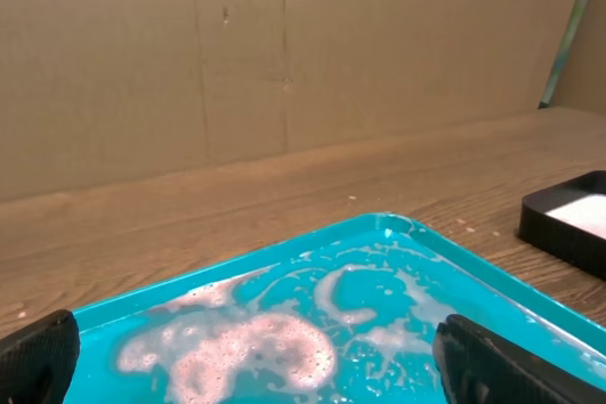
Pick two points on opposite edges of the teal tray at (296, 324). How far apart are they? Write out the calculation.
Actual size ≈ 41.4 cm
Edge pixels: (78, 310), (567, 307)
Size in the image = √((567 - 78)² + (310 - 307)²) = 489 px
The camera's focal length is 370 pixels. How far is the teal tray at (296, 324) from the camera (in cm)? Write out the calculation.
Depth = focal length × actual size / size in the image = 370 × 41.4 / 489 = 31.3 cm
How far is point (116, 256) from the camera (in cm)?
42.1
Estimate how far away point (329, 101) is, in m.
0.68
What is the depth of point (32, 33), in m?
0.49
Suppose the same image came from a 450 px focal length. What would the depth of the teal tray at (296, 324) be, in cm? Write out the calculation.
Depth = focal length × actual size / size in the image = 450 × 41.4 / 489 = 38.1 cm
